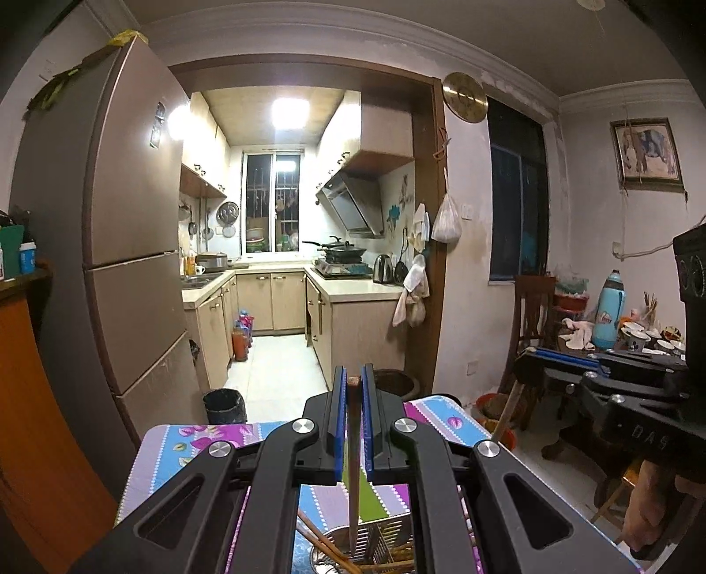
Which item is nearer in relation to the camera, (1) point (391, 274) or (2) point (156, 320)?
(2) point (156, 320)

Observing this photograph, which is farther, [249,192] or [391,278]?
[249,192]

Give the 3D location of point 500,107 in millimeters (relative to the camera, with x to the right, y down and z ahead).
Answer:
(1094, -1432, 1404)

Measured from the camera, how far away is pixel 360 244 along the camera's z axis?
259.7cm

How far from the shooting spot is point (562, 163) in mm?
1546

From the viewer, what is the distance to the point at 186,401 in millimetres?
943

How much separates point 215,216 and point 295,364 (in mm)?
2040

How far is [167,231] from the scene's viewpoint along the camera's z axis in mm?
834

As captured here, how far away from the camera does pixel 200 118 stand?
59.54 inches

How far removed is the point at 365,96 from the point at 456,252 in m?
1.12

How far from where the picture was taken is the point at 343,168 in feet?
6.12

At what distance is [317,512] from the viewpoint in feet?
1.11

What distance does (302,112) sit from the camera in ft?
6.79

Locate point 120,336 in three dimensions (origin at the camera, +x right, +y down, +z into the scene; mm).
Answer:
(-635, 95, 539)

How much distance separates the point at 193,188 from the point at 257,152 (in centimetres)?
118.3

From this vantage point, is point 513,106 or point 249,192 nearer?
point 513,106

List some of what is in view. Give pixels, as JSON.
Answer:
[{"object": "metal utensil basket", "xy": [375, 543]}]

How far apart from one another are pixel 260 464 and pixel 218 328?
205.3 cm
